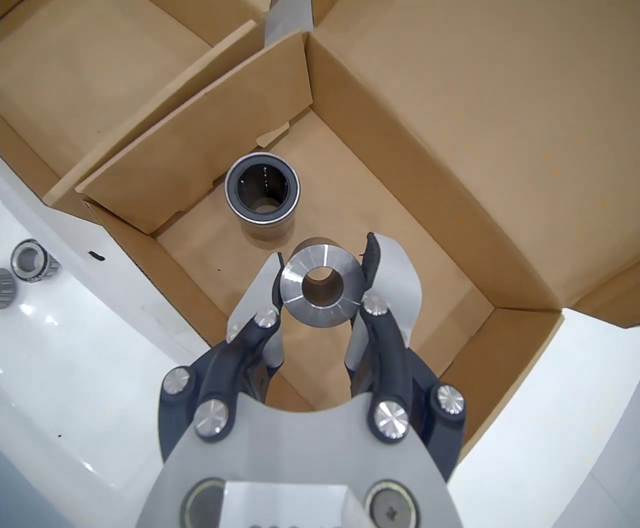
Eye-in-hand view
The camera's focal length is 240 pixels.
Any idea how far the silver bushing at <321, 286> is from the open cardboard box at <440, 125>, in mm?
Approx. 146 millimetres
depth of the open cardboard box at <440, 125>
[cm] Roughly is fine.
Approx. 16 centimetres
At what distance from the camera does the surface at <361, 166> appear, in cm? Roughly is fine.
Approx. 24 centimetres
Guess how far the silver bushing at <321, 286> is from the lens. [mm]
Approx. 121 millimetres
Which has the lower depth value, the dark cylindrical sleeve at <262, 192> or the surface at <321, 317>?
The surface at <321, 317>
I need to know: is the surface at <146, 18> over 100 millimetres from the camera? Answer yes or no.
Yes
